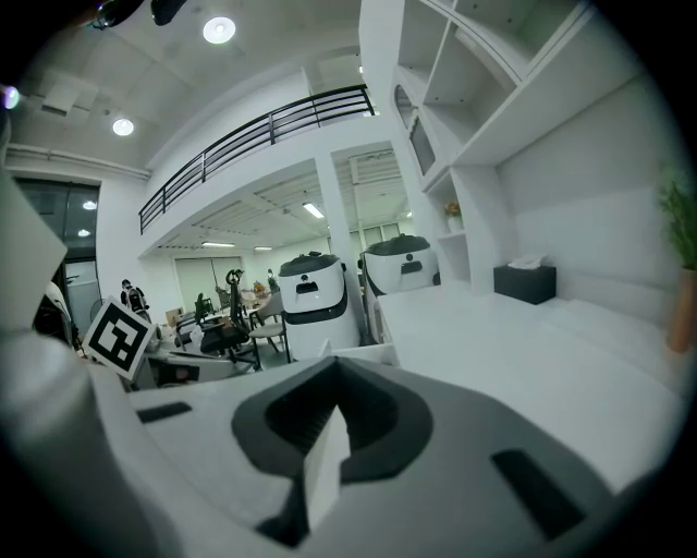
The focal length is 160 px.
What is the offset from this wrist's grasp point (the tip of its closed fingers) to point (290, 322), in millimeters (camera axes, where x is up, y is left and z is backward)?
(-295, 393, -1171)

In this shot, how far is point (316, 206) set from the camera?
3378 mm

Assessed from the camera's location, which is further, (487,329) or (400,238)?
(400,238)

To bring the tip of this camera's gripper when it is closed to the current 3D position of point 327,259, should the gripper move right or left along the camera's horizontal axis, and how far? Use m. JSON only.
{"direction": "left", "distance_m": 0.090}

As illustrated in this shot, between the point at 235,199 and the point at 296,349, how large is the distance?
254.9cm

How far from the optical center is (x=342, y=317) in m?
1.25

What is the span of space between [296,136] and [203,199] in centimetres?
181.2

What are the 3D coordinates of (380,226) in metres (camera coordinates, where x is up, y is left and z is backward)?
(1.615, -1.248, -4.819)

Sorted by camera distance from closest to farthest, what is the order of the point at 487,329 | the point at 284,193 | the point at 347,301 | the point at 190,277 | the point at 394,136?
the point at 487,329 → the point at 347,301 → the point at 394,136 → the point at 284,193 → the point at 190,277

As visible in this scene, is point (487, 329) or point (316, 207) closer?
point (487, 329)

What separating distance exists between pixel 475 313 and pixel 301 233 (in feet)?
15.41

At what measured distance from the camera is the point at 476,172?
0.46 metres

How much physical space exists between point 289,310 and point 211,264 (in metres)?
5.31

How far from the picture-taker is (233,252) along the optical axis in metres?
4.76

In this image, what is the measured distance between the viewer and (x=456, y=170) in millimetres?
473

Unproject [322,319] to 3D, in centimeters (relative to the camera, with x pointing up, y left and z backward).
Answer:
(-31.1, 12.8, -122.5)

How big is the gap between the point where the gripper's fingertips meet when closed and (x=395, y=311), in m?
0.55

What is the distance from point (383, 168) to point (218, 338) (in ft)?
12.06

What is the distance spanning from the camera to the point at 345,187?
3.27 meters

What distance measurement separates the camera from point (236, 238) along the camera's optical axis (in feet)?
14.43

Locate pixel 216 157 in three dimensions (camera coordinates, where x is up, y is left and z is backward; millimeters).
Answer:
(2173, 2206, -2122)

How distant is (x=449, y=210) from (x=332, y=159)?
1.79 m

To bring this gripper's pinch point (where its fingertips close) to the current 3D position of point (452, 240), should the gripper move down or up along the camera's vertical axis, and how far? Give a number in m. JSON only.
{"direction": "up", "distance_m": 0.253}

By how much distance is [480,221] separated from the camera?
486 millimetres

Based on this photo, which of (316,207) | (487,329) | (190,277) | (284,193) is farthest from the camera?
(190,277)

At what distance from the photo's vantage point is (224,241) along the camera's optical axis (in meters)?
4.32

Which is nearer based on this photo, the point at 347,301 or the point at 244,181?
the point at 347,301
